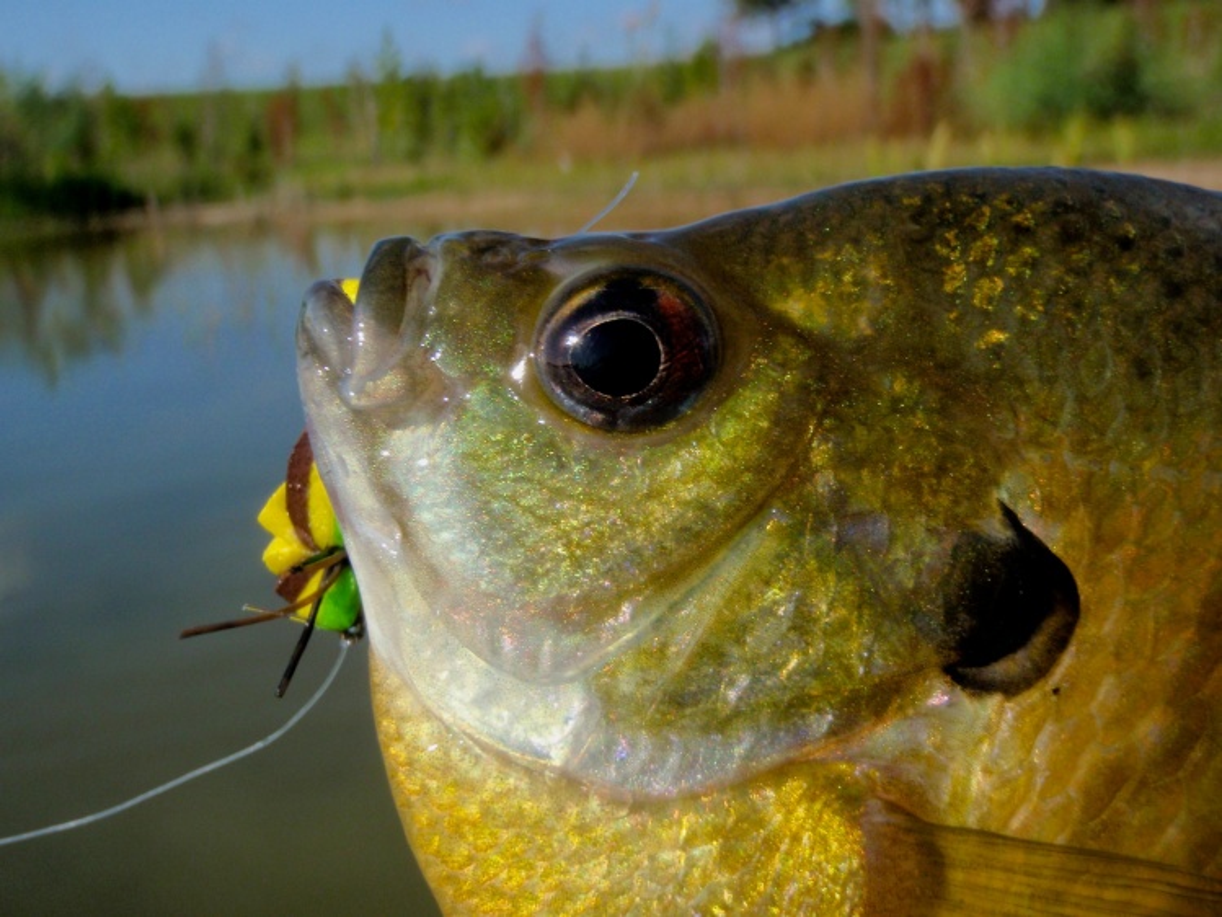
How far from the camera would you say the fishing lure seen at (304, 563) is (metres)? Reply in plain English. From the lens, the fishing lure seen at (304, 563) is about 0.126 meters away.
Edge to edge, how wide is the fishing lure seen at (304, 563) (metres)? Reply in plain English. To grasp the fishing lure seen at (304, 563), the gripper must open about 0.013 meters.
